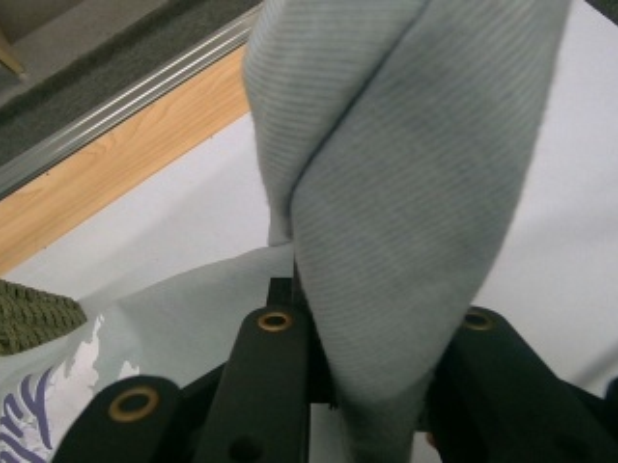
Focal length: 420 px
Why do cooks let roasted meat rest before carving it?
So it keeps more juice
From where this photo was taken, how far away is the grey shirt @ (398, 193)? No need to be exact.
About 5cm
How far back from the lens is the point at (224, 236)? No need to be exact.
About 40cm
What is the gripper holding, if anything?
Grey fabric
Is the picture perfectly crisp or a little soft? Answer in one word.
Soft
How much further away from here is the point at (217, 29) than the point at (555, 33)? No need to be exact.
About 117cm
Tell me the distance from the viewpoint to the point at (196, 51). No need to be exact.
About 118cm
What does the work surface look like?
It is a plain white surface with a light wood-coloured strip along one edge.
